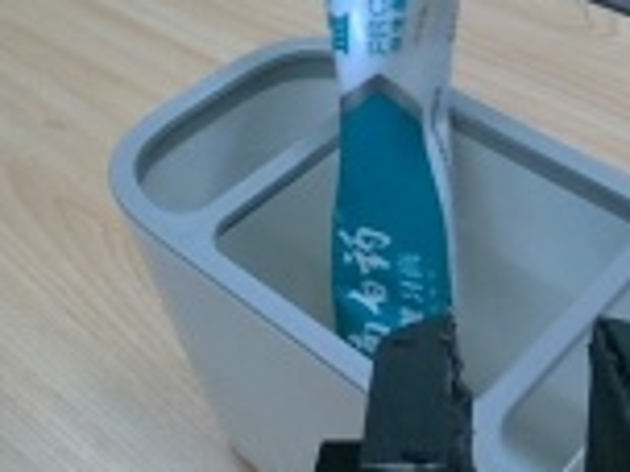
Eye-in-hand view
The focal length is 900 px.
> What is the distance between the camera and the white holder at column 296, row 370?
A) 375 mm
B) 189 mm
C) 48 mm
D) 96 mm
B
> The toothpaste tube at column 387, row 151 is how far from the camera?
A) 196 mm
B) 286 mm
C) 134 mm
A
> So how far away from us is point column 138, row 387 in this picture?
A) 82 mm
B) 311 mm
C) 160 mm
B
> Please identify which of point column 623, row 411 and point column 445, row 242 is nearest the camera.
A) point column 445, row 242
B) point column 623, row 411
B
